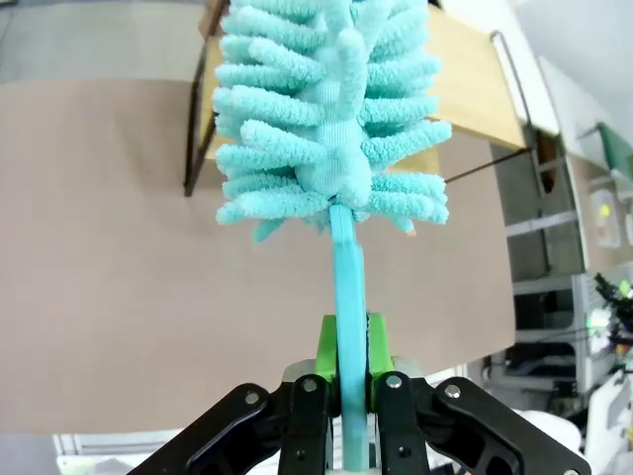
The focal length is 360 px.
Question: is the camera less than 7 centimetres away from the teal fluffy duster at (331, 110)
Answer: No

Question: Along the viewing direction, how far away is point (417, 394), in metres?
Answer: I'd estimate 0.098 metres.

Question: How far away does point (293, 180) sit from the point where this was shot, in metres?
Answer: Roughly 0.110 metres.

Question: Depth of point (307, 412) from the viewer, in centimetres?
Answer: The camera is 8.9 centimetres from point (307, 412).

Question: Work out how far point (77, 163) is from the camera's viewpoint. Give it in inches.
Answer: It's about 19.2 inches away.

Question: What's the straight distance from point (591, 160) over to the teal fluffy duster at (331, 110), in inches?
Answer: Around 86.3 inches, point to point.

